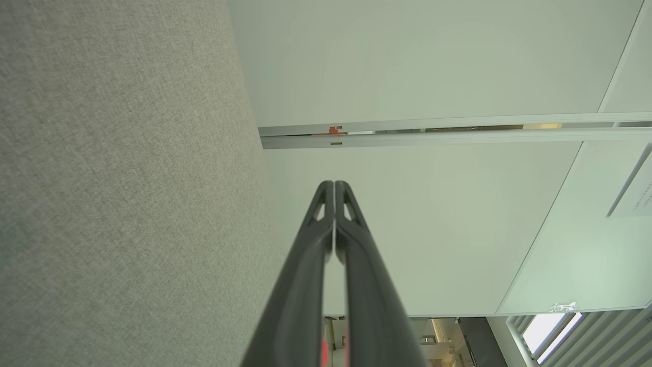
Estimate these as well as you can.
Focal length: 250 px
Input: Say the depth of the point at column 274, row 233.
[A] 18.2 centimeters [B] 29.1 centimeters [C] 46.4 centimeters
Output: C
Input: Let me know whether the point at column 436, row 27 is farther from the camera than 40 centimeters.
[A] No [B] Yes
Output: B
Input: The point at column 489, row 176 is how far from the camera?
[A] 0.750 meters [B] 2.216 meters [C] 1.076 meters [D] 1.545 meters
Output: A
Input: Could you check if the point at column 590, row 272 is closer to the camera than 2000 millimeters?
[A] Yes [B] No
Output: A
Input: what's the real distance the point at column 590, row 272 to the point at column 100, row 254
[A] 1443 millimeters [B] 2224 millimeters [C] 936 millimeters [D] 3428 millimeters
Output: A
